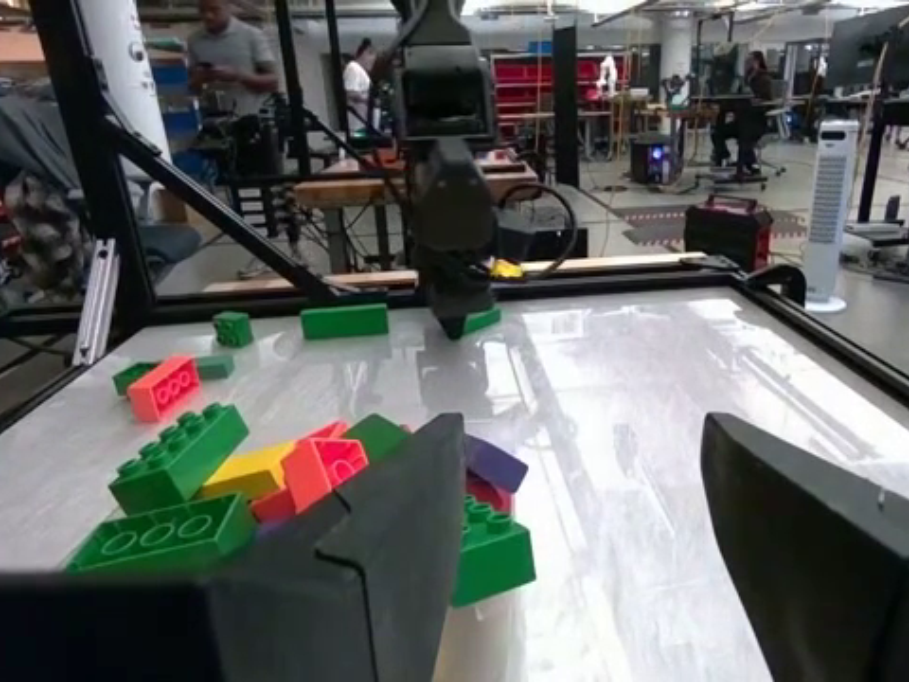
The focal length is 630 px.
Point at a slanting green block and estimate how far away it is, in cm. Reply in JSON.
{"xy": [355, 321], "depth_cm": 67.2}
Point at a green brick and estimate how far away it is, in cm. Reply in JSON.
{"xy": [497, 550], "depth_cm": 23.0}
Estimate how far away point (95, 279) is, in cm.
64.6
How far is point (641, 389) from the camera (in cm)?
52.9
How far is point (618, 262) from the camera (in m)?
0.86
